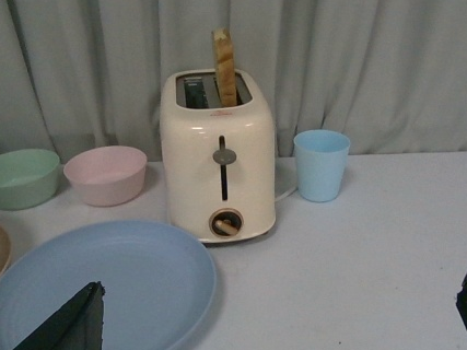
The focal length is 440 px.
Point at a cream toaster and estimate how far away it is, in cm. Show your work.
Pixel: (219, 149)
Endpoints: (163, 158), (275, 152)
Apparent size = √((275 - 163)² + (158 - 152)²) = 112 px
Actual size ≈ 12.7 cm
Distance from the camera = focal length × actual size / apparent size = 440 × 12.7 / 112 = 49.9 cm
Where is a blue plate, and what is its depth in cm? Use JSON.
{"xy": [155, 271], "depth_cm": 49.2}
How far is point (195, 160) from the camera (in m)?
0.473
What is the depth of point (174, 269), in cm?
49.4
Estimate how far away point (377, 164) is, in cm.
70.6
